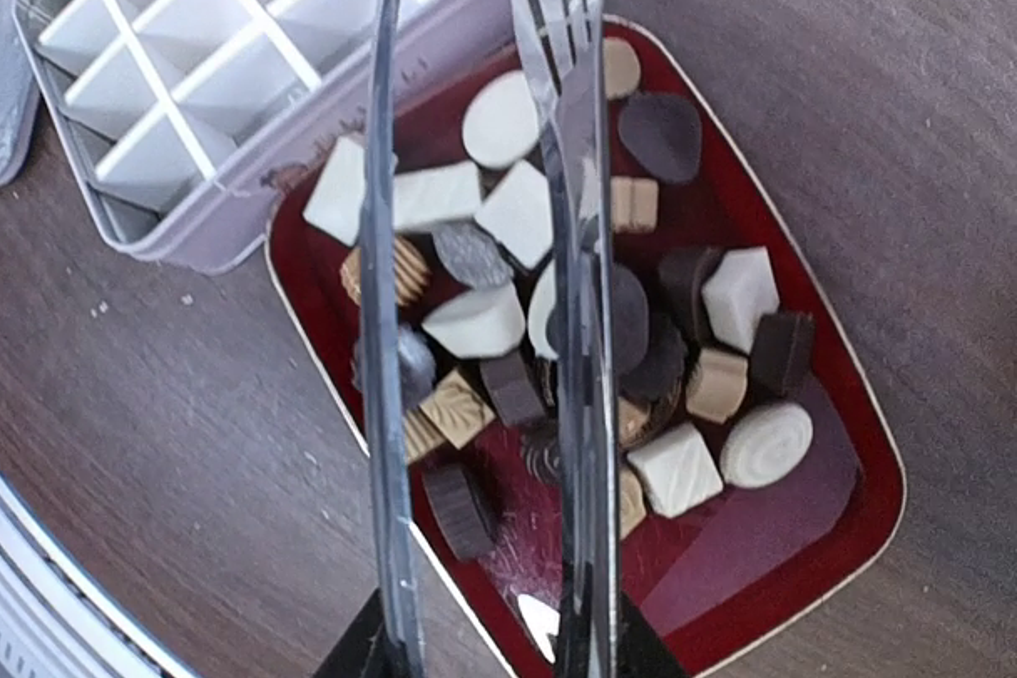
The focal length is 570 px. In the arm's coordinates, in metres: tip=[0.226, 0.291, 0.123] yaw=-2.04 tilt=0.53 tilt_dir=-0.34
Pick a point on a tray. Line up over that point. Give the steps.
Tray: pixel (817, 551)
Where the gripper would land: (521, 487)
Offset right in the image ≈ 0.122 m
Offset up in the image ≈ -0.037 m
Image right, in the arm's axes = (cos(yaw), sin(yaw)) = (cos(-2.04), sin(-2.04)) = (-0.452, -0.892)
Image up, in the arm's axes = (-sin(yaw), cos(yaw)) = (0.892, -0.452)
Move = offset right × image right + offset up × image up = 0.122 × (-0.452, -0.892) + (-0.037) × (0.892, -0.452) = (-0.088, -0.092) m
Target = tip + move = (0.226, 0.291) + (-0.088, -0.092) = (0.138, 0.199) m
Distance to move = √((-0.088)² + (-0.092)²) = 0.127 m
Lined up to begin with (within 0.02 m)? 0.127 ≥ 0.02, so no
